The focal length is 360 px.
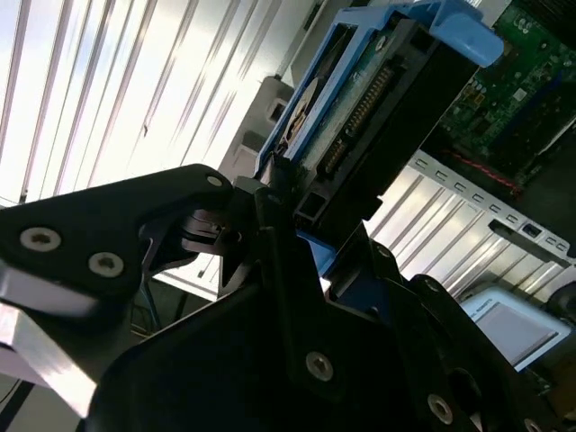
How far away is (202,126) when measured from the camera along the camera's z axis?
45.9 cm

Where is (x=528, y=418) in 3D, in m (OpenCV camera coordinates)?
(0.058, 0.049, 0.084)

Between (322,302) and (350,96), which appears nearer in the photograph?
(322,302)

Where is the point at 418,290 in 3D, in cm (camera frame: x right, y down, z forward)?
(4.5, 2.6, 12.2)

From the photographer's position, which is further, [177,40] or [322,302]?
[177,40]

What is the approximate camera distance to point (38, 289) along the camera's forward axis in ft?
0.210

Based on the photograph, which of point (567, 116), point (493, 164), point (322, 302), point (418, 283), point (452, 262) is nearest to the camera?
point (322, 302)

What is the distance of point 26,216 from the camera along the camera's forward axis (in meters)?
0.072

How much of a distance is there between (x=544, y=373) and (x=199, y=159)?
2328 millimetres

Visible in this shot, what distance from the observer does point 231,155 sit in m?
0.474

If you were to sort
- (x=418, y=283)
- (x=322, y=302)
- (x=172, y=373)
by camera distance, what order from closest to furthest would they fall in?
1. (x=172, y=373)
2. (x=322, y=302)
3. (x=418, y=283)

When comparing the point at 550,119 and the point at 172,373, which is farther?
the point at 550,119

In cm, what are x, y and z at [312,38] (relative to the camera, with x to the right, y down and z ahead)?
(2.9, -19.5, 39.5)

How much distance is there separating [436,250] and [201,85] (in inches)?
16.74

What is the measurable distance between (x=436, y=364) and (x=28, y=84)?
0.528 meters

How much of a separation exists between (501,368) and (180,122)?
439 mm

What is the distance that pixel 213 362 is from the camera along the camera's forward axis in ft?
0.221

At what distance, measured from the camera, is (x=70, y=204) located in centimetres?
8.0

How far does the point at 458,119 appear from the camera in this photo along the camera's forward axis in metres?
0.441

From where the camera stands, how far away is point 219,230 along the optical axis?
0.116 metres

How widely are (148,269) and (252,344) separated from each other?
0.042 m

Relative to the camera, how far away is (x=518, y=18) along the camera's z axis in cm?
38.6

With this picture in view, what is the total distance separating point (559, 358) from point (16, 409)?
2.523 metres
